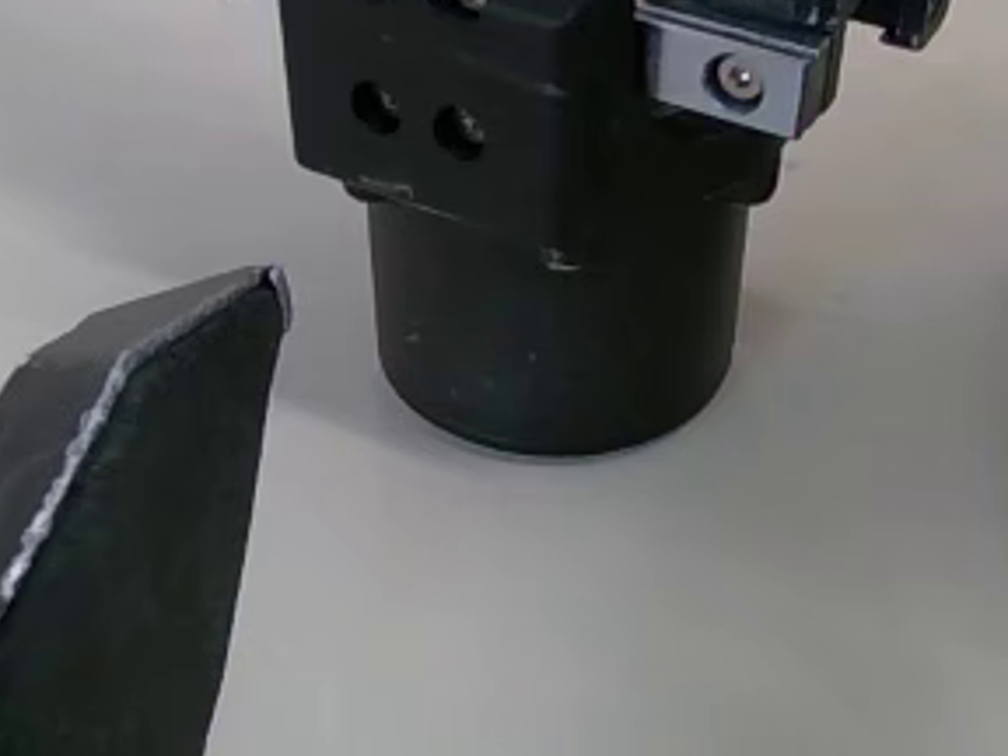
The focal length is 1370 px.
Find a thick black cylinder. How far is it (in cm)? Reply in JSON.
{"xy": [526, 355], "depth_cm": 16.0}
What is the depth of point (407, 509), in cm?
16.7
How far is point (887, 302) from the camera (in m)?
0.20
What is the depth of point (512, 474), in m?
0.17
